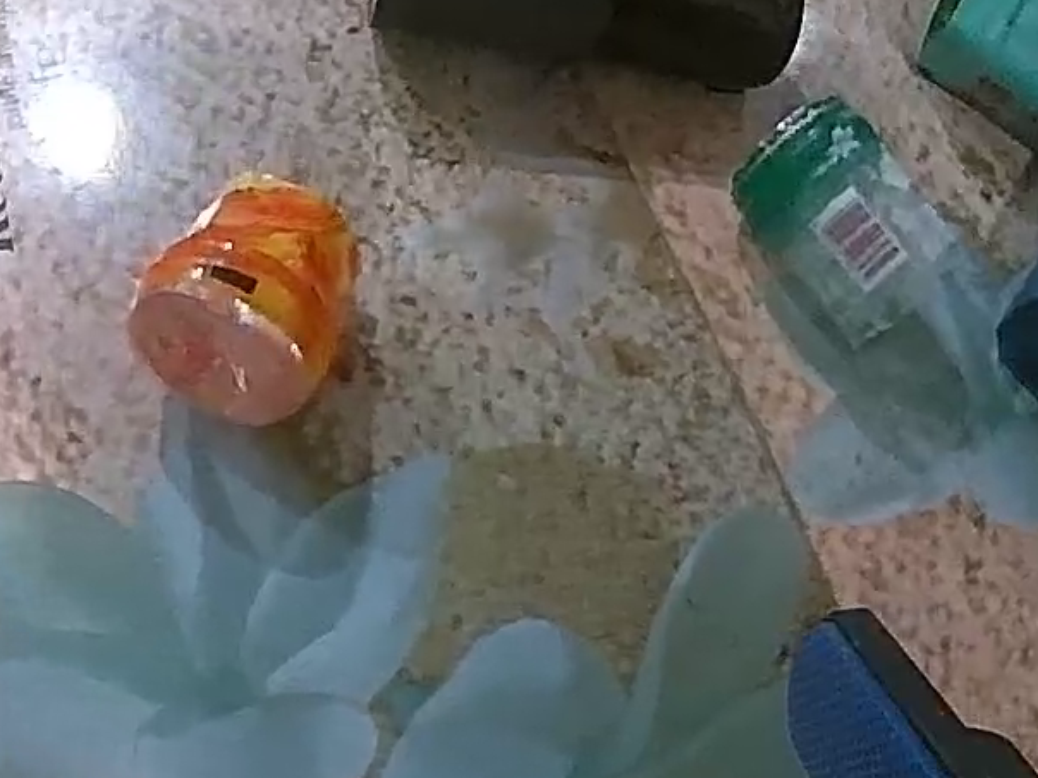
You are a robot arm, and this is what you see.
Would the orange jar be too wide to fit between fingers spread 7 in apart?
Options: No | Yes
No
Looking at the frame, which way is the green lid from the orange jar, up or down?
Options: down | up
up
In the camera view, which way is the orange jar from the green lid: left or right?
Options: right | left
left
